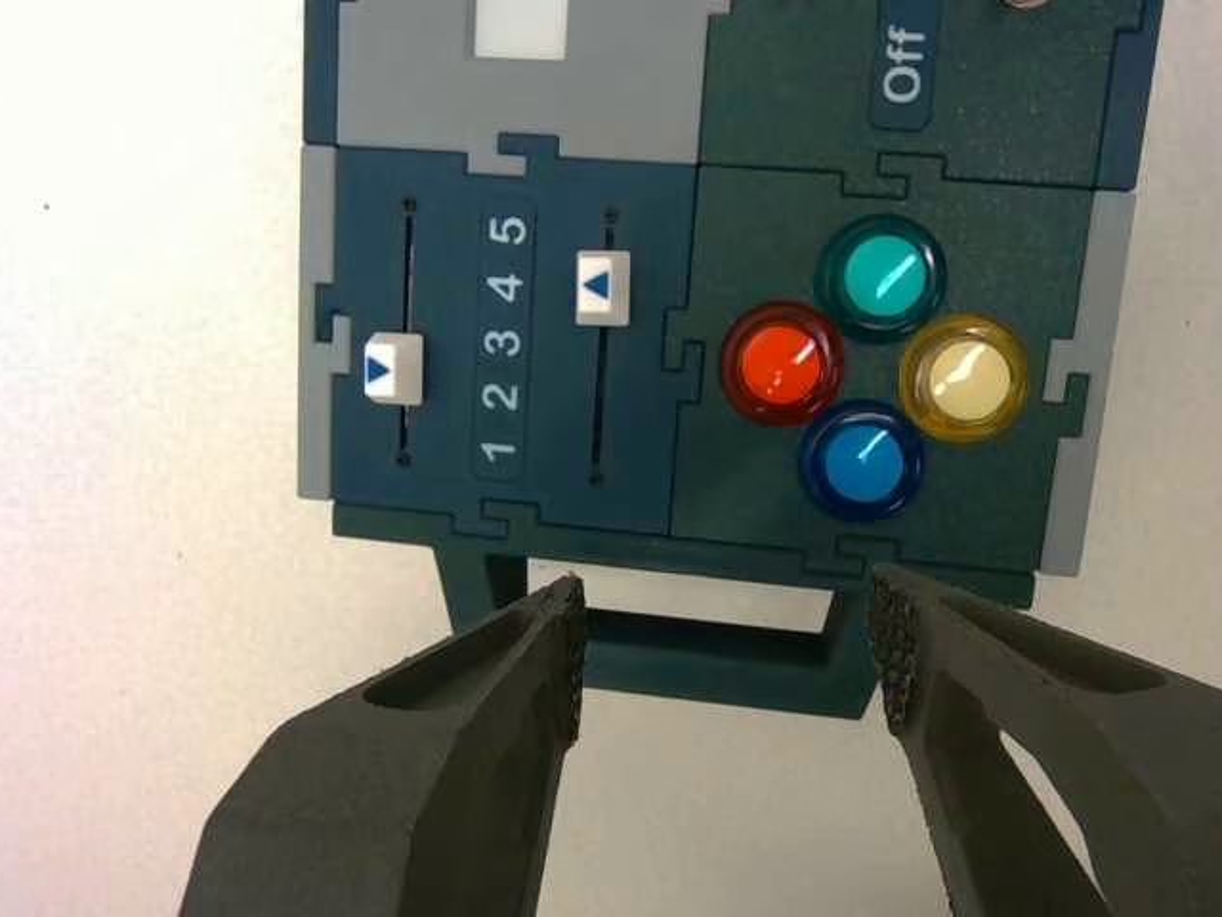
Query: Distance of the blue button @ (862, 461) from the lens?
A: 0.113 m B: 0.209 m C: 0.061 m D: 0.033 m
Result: B: 0.209 m
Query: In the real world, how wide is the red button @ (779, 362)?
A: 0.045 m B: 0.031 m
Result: B: 0.031 m
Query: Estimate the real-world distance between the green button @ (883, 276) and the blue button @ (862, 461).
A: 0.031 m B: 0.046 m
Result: B: 0.046 m
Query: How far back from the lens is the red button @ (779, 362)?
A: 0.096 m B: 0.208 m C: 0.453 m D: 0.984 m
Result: B: 0.208 m
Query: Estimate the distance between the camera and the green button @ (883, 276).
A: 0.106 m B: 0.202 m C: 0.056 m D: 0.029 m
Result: B: 0.202 m
